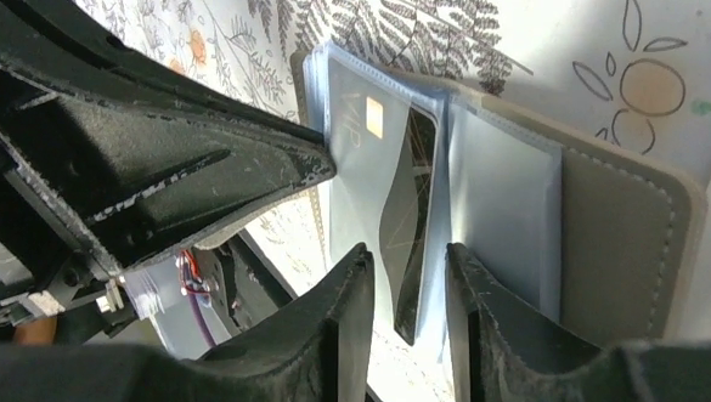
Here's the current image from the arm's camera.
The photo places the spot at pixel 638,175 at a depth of 10 centimeters.
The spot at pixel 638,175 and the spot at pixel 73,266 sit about 17 centimeters from each other.
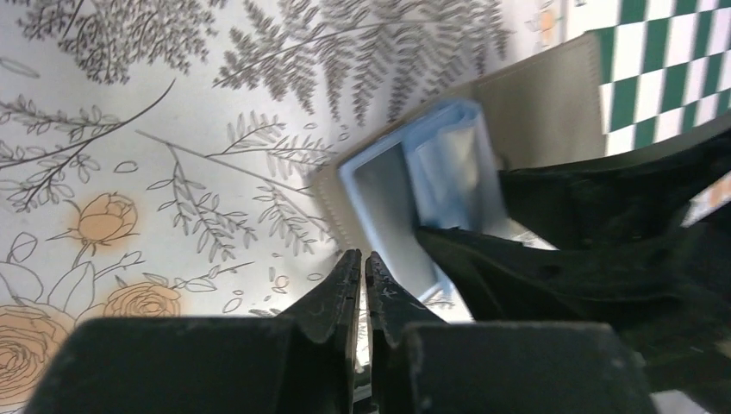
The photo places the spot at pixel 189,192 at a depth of 14 centimeters.
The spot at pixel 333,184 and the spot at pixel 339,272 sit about 7 centimeters from each other.
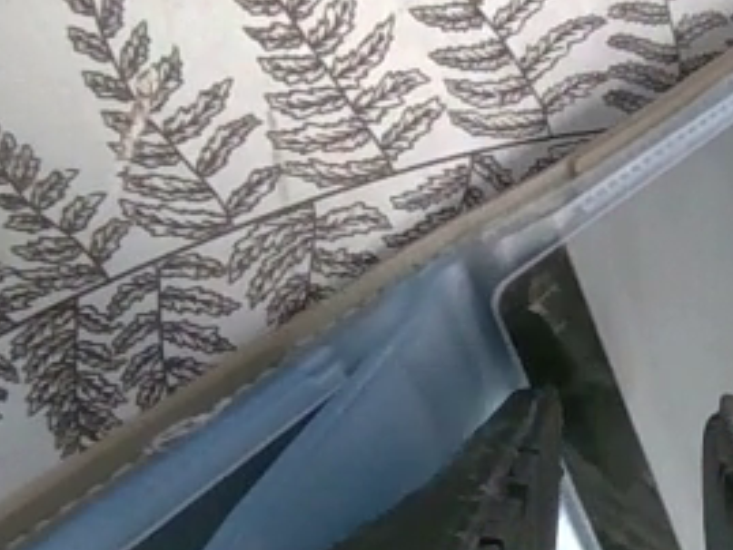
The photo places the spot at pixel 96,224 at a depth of 13 centimeters.
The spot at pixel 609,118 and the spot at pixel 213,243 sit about 6 centimeters from each other.
